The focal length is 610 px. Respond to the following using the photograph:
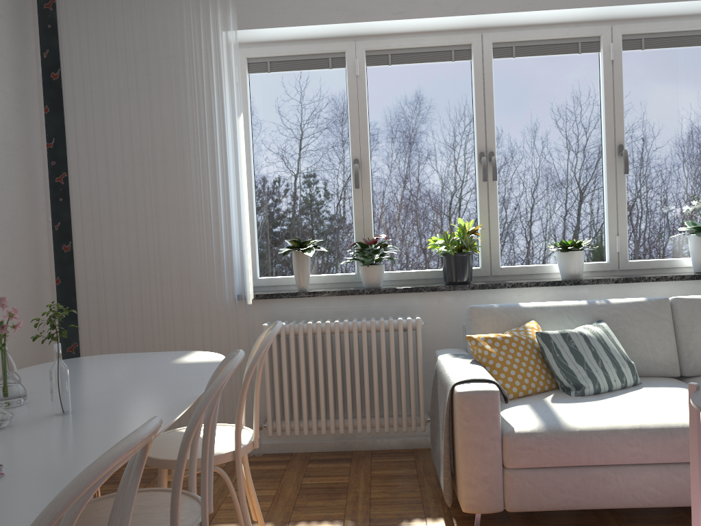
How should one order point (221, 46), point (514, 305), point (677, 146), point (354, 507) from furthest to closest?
point (677, 146), point (221, 46), point (514, 305), point (354, 507)

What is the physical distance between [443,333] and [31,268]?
235cm

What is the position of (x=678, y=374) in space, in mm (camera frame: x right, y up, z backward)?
(1647, -508, -3046)

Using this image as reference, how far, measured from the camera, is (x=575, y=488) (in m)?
2.35

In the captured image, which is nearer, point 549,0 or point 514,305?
point 514,305

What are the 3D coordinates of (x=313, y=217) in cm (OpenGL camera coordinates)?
(-23, 35, -375)

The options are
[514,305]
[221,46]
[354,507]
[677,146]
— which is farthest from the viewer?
[677,146]

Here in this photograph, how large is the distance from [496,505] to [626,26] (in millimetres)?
2856

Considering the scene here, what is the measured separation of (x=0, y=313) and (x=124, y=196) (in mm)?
890

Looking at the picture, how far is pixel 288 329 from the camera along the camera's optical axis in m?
3.34

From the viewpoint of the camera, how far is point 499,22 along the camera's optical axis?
11.6 ft

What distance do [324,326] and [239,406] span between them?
1374 millimetres

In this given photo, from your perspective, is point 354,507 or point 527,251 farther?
point 527,251

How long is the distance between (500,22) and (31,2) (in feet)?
8.92

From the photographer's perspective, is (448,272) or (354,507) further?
(448,272)

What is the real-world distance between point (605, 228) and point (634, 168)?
15.6 inches

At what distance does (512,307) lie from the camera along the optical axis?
3.15m

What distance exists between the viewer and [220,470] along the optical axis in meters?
1.98

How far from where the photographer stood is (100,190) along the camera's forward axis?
11.3ft

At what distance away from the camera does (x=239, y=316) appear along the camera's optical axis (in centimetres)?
345

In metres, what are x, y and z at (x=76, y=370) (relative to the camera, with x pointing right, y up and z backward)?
(-1.00, -0.35, -2.22)

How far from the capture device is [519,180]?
3.69 metres

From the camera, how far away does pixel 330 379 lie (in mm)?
3302
